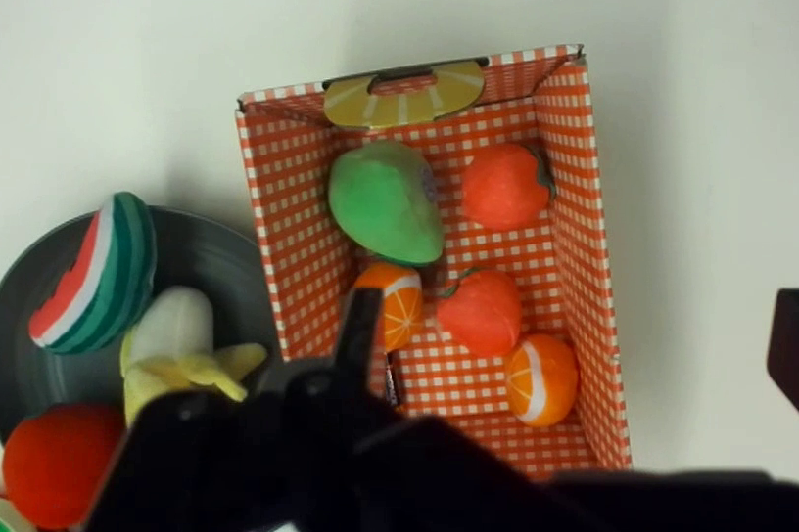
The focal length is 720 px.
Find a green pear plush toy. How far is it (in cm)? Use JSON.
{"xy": [385, 201], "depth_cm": 40.9}
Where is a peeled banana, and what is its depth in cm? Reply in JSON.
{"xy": [172, 346], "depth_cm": 45.5}
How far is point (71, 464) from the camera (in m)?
0.465
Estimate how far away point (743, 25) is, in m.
0.435
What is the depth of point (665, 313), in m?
0.480
